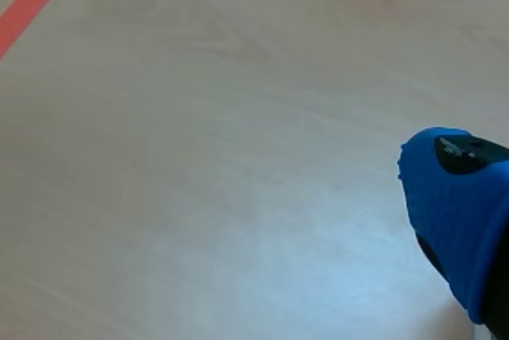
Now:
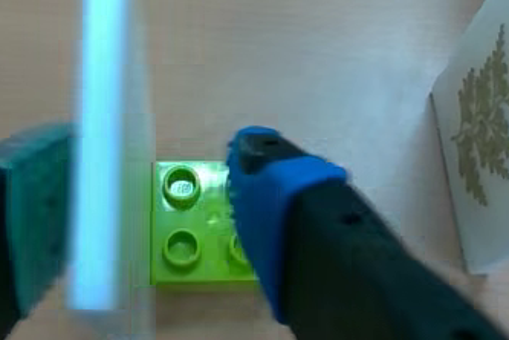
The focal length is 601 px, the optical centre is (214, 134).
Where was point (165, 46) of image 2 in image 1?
[263, 298]
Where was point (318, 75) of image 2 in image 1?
out of view
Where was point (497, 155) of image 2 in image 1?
out of view
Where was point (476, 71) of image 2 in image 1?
out of view
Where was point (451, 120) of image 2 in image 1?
out of view
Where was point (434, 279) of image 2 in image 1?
on the gripper
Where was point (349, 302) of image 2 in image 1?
on the gripper
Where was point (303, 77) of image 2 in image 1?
out of view
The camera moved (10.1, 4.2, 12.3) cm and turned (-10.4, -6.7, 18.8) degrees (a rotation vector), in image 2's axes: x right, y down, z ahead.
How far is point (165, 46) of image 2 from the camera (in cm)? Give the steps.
Same point in image 1: (263, 298)
Lens distortion: small
Without the rotation = (263, 298) rotated by (10.4, 6.7, -18.8) degrees = (364, 154)
Disparity in x = 364 - 165 = 199 px
Pixels from centre = 364 - 214 = 150 px
Depth = (focal length * move right - pixels from centre * move ahead) / disparity = (601 * 10.1 - 150 * 12.3) / 199 = (6070.1 - 1845) / 199 = 4225.1 / 199 = 21.2 cm
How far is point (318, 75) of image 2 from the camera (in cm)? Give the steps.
Same point in image 1: out of view, so can't triangulate
Depth: about 20.1 cm
